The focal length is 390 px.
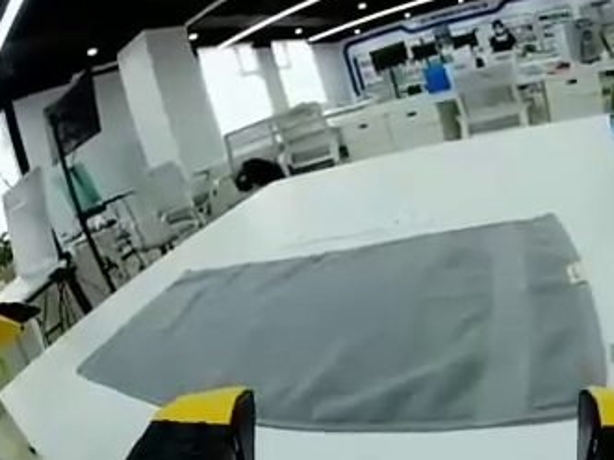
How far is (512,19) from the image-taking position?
4952 millimetres

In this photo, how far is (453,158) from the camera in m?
0.912

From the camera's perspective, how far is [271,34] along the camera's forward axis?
20.017ft

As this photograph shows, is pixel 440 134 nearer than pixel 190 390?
No

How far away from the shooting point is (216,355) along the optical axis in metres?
0.463

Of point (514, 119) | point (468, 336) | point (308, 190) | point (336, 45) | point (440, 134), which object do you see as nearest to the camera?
point (468, 336)

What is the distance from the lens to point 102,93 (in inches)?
190.43

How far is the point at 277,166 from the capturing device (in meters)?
2.966

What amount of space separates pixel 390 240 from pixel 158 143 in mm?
4623

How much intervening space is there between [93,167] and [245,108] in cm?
268.9

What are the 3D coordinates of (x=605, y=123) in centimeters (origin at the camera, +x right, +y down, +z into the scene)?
(74.1, -27.8, 76.0)

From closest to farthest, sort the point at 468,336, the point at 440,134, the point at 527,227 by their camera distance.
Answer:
the point at 468,336
the point at 527,227
the point at 440,134

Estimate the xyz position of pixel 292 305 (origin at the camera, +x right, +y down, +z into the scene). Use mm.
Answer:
(-21, 98, 514)

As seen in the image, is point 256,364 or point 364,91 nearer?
point 256,364

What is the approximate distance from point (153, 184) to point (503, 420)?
13.195 ft

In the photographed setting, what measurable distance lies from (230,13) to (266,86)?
150.4 centimetres

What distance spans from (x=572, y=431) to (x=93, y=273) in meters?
2.670

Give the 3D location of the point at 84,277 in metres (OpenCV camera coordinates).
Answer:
(-1.548, 0.318, 2.372)

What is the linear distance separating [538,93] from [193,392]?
276.7cm

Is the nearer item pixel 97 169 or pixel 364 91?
pixel 97 169

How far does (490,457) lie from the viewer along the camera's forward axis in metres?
0.205

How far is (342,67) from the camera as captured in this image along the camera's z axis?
6307 mm

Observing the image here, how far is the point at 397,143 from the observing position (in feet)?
9.417
